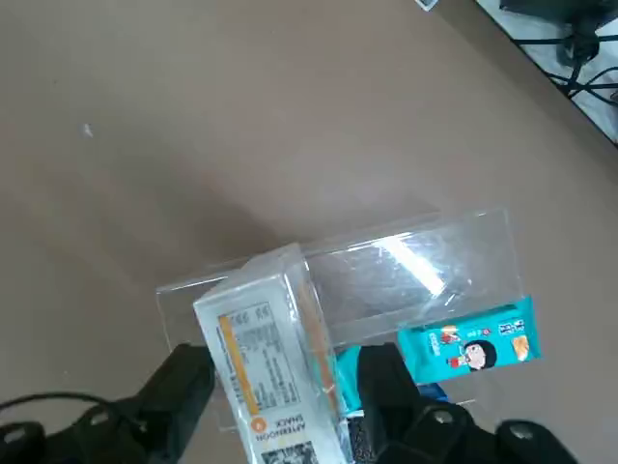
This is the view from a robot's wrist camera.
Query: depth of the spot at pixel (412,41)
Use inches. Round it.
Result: 17 in
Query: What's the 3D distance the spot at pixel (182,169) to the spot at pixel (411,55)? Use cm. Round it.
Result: 30 cm
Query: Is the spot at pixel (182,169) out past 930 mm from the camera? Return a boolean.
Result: false
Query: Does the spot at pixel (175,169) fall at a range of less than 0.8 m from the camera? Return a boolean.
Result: true
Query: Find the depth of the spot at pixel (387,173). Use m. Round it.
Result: 0.44 m
